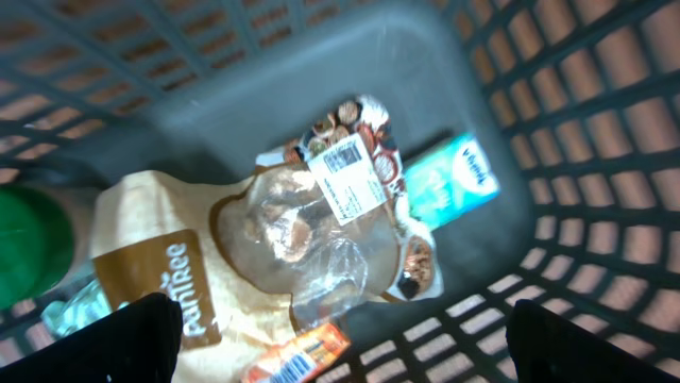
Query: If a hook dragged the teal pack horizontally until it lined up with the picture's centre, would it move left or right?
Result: left
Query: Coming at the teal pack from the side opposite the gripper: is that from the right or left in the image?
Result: right
